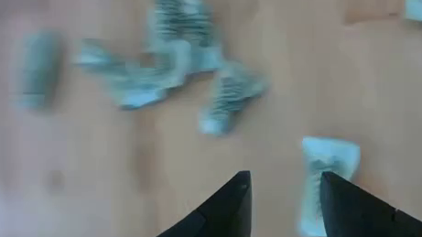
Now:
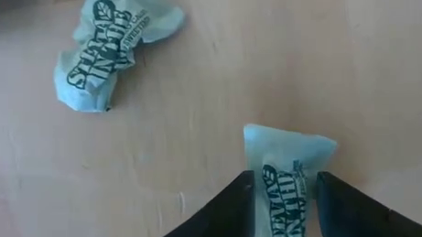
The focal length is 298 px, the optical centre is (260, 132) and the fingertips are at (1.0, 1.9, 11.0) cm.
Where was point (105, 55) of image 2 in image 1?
[228, 103]
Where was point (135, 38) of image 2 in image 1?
[243, 95]
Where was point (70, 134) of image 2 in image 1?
[205, 147]
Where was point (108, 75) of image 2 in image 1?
[229, 113]
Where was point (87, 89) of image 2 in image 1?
[219, 120]
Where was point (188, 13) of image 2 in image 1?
[270, 81]
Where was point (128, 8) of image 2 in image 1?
[240, 80]
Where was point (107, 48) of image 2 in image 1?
[229, 100]
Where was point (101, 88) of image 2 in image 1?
[225, 119]
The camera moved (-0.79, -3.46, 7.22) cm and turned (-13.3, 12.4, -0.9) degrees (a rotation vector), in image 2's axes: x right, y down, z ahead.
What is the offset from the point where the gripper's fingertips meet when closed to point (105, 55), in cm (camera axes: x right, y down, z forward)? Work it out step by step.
In image 1: (228, 103)
Lens distortion: small
Corrected for the turn = (228, 103) rotated by (13.3, -12.4, 0.9) degrees = (157, 25)
Disparity in x = 157 - 105 = 52 px
Pixels from centre = 157 - 260 = -103 px
Depth = (focal length × move right - pixels from centre × move ahead) / disparity = (298 × (-0.79) - (-103) × 7.22) / 52 = (-235.42 - (-743.66)) / 52 = 508.24 / 52 = 9.8 cm
Right of the camera = (x - centre x) × depth / focal length = (105 - 260) × 9.8 / 298 = -5.1 cm
Down from the camera = (y - centre y) × depth / focal length = (55 - 132) × 9.8 / 298 = -2.5 cm
Offset = (right, down, depth) - fingertips = (-5.1, -2.5, 9.8) - (1.0, 1.9, 11.0) = (-6.1, -4.4, -1.2) cm
Between the fingers? no
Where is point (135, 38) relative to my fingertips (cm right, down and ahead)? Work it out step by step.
In image 1: (243, 95)
Lens distortion: small
Corrected for the turn = (243, 95) rotated by (13.3, -12.4, 0.9) degrees = (174, 17)
Disparity in x = 174 - 135 = 39 px
Pixels from centre = 174 - 260 = -86 px
Depth = (focal length × move right - pixels from centre × move ahead) / disparity = (298 × (-0.79) - (-86) × 7.22) / 39 = (-235.42 - (-620.92)) / 39 = 385.5 / 39 = 9.9 cm
Right of the camera = (x - centre x) × depth / focal length = (135 - 260) × 9.9 / 298 = -4.2 cm
Down from the camera = (y - centre y) × depth / focal length = (38 - 132) × 9.9 / 298 = -3.1 cm
Offset = (right, down, depth) - fingertips = (-4.2, -3.1, 9.9) - (1.0, 1.9, 11.0) = (-5.2, -5.0, -1.1) cm
Between the fingers? no
